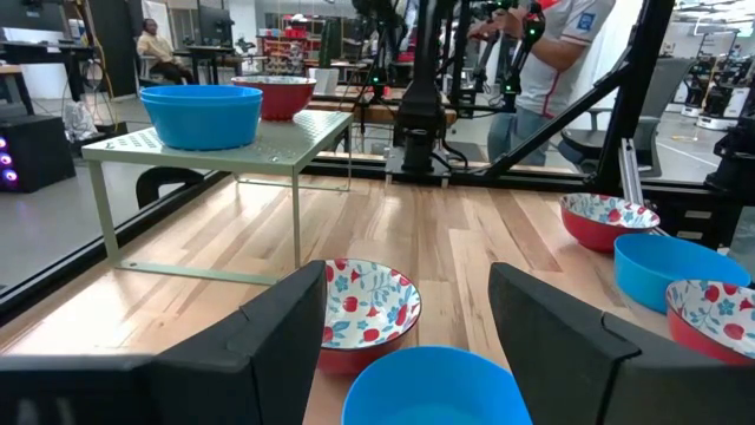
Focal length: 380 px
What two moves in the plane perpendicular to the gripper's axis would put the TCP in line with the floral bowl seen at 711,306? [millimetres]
Go 288mm to the right and 137mm down.
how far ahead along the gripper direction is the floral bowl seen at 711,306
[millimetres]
The floral bowl seen at 711,306: 197mm.
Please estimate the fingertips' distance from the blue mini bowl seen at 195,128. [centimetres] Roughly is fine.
33cm.
